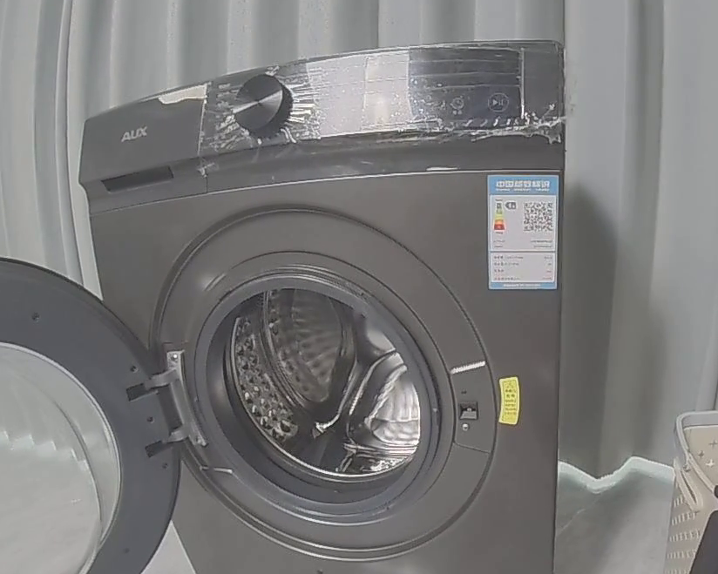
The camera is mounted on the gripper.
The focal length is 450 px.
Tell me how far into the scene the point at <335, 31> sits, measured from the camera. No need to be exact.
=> Close to 95 cm.
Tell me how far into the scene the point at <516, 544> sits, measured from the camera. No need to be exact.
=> Close to 49 cm.
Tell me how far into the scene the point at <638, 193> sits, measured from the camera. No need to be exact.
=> Close to 83 cm.
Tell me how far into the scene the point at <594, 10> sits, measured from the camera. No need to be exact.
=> Close to 81 cm.
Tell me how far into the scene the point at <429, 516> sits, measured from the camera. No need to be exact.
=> Close to 53 cm.
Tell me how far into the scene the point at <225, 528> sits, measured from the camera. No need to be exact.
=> Close to 65 cm.
